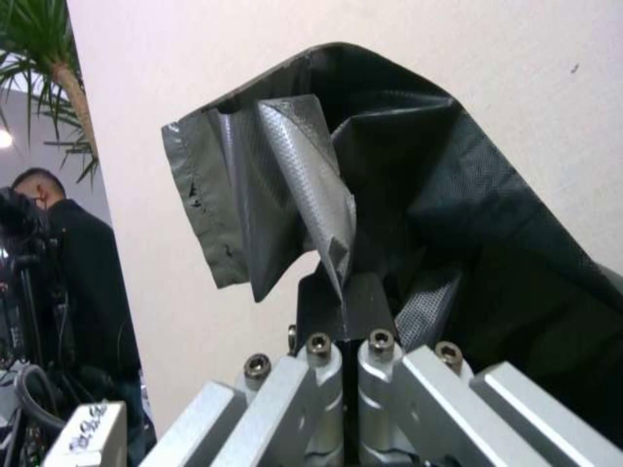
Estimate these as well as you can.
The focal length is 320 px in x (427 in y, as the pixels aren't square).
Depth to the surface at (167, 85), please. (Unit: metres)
0.530 metres
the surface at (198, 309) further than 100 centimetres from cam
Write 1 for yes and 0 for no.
0
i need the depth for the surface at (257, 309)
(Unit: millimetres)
407 millimetres
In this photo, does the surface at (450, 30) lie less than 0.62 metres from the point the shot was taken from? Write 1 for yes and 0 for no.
1
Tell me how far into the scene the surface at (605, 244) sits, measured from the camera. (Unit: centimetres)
21.6 centimetres
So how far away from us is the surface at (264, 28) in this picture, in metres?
0.397 metres
